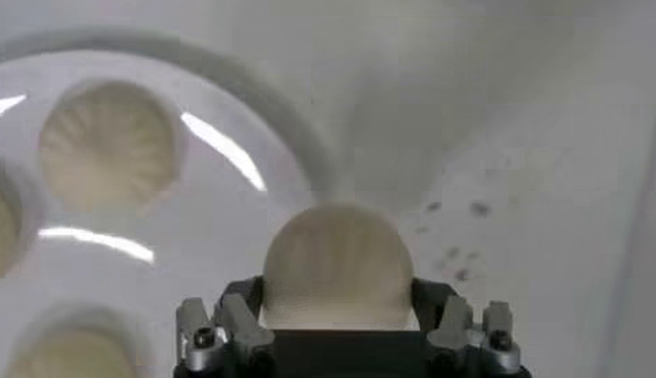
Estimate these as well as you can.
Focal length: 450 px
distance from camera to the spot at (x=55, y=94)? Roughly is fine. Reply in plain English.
Somewhere near 12 inches.
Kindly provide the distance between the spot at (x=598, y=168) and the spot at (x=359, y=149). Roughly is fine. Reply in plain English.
Around 9 inches, point to point.
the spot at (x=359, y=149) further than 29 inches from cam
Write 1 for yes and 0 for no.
0
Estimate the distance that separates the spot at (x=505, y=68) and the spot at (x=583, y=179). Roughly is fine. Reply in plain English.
Just about 5 inches.
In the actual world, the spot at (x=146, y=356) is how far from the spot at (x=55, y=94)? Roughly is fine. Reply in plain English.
roughly 8 inches
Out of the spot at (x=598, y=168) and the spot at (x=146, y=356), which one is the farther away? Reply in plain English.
The farther one is the spot at (x=598, y=168).
